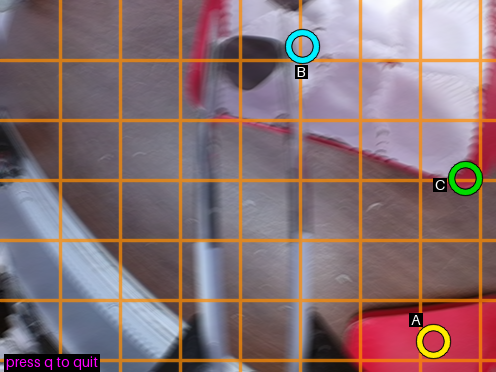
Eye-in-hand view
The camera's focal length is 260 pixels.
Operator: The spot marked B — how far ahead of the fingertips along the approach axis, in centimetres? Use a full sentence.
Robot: To be level with the spot marked B, the gripper must still advance 11.4 centimeters.
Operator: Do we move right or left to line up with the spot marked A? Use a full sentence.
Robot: Horizontally, the spot marked A is offset from the gripper to the right.
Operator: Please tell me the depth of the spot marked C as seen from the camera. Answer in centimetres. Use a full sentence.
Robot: Relative to the camera, the spot marked C sits at a depth of 11.8 centimeters.
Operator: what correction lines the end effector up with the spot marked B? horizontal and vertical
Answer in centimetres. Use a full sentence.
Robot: Getting the TCP in line with the spot marked B takes 3.1 centimeters to the right and 10.7 centimeters up.
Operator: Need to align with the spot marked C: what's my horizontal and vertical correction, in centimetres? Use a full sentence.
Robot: Depth aside, aligning with the spot marked C needs a move of 12.2 centimeters to the right and 4.2 centimeters up.
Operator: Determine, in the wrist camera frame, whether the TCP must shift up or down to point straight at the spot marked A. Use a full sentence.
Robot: For the fingers to point right at the spot marked A, the wrist-cam view says move down.
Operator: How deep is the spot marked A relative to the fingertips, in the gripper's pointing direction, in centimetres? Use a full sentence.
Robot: The gripper's remaining advance to be level with the spot marked A is 4.6 centimeters.
